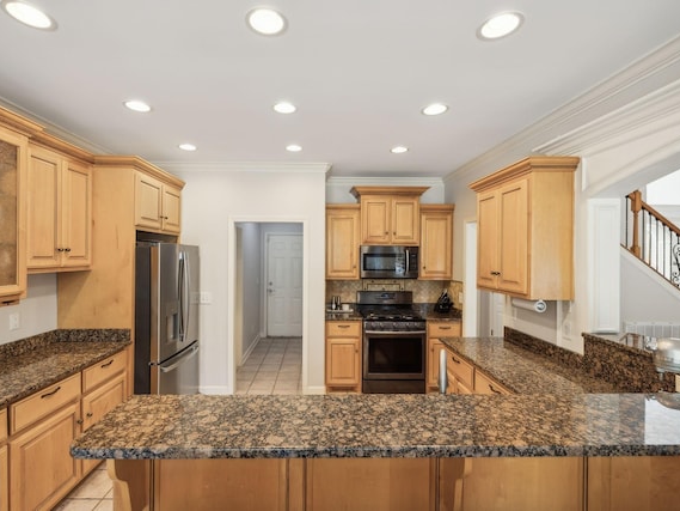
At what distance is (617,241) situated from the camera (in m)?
2.29

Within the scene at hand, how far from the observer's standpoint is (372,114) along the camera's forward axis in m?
2.55

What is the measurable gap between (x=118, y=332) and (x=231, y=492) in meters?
2.31

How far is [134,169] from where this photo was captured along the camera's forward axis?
2.87 metres

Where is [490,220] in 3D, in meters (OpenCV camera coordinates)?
(1.17, -0.27, 2.84)

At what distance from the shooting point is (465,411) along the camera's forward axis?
1209 mm

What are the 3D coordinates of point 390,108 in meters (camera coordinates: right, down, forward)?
(0.34, -1.01, 2.46)

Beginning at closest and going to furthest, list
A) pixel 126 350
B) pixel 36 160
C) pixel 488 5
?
pixel 488 5
pixel 36 160
pixel 126 350

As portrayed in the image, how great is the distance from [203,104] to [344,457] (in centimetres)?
229

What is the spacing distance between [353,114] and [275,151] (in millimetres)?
1148

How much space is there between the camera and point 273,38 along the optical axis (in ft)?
5.40

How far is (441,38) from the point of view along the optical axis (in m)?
1.67

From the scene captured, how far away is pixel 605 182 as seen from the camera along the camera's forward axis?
2.16m

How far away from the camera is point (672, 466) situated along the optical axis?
1.12m

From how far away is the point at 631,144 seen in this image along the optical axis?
202 cm

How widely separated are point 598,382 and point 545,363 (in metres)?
0.38

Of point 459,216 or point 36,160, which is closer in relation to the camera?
point 36,160

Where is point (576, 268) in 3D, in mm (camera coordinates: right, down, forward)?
(1514, 84, 2365)

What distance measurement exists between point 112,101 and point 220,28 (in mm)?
1217

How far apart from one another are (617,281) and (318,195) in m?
2.73

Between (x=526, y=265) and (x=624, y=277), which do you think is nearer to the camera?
(x=526, y=265)

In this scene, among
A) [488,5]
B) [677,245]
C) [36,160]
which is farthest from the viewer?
[677,245]
